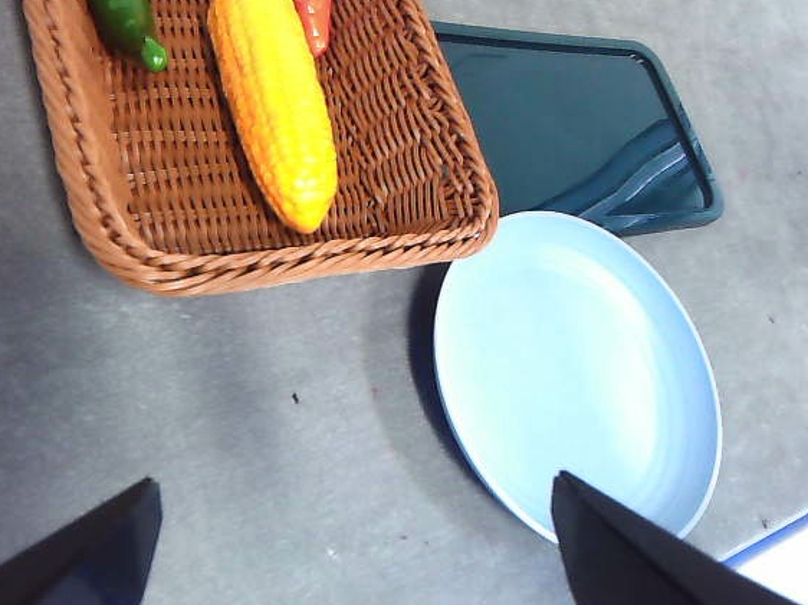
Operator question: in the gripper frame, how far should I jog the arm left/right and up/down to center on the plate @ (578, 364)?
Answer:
right 134 millimeters and down 86 millimeters
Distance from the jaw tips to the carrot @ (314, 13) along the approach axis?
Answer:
about 299 millimeters
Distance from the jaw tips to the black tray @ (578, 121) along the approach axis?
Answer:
about 405 millimeters
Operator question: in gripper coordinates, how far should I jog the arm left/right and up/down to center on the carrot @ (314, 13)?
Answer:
left 26 millimeters and up 111 millimeters
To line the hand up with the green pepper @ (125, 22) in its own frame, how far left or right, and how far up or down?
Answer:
left 110 millimeters and up 101 millimeters
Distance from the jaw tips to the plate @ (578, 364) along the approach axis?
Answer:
about 265 millimeters
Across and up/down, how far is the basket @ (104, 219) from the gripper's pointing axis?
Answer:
left 95 millimeters and up 26 millimeters
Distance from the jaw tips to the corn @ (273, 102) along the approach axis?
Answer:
about 217 millimeters
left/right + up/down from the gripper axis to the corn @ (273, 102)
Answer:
left 40 millimeters and up 66 millimeters
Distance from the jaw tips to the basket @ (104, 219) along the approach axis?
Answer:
about 137 millimeters
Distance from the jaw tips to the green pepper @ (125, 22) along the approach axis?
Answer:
about 233 millimeters
